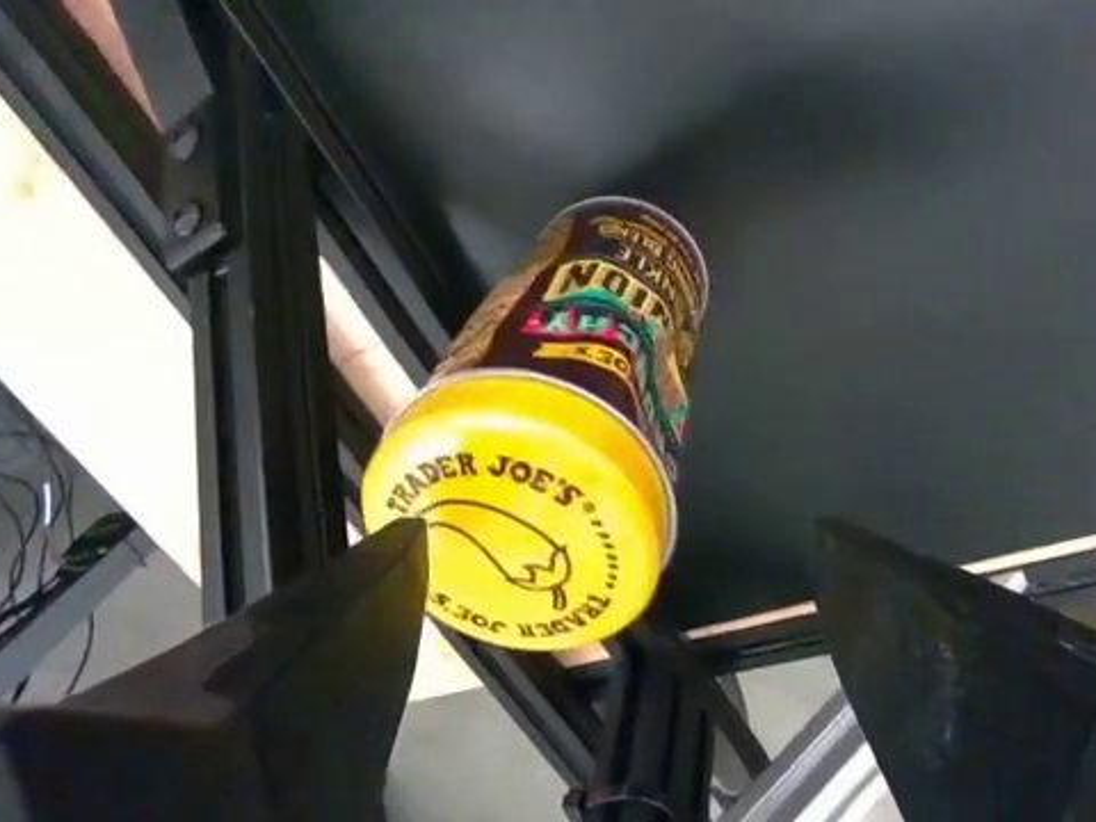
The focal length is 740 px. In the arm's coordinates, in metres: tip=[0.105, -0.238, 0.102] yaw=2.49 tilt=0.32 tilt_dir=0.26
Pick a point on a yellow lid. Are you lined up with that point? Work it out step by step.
Yellow lid: at (510, 460)
Spot straight below the gripper: (623, 547)
Error right in the picture ~ -0.017 m
Error up in the picture ~ 0.014 m
Picture right, in the arm's axes = (cos(yaw), sin(yaw)) = (cos(2.49), sin(2.49)) = (-0.795, 0.606)
Picture up, in the arm's axes = (-sin(yaw), cos(yaw)) = (-0.606, -0.795)
Move = error right * picture right + error up * picture up = -0.017 * (-0.795, 0.606) + 0.014 * (-0.606, -0.795) = (0.005, -0.021) m
New position = tip + move = (0.105, -0.238) + (0.005, -0.021) = (0.110, -0.259) m
Length of the move = sqrt(0.005**2 + (-0.021)**2) = 0.022 m
Lined up (within 0.02 m)? 0.022 >= 0.02, so no
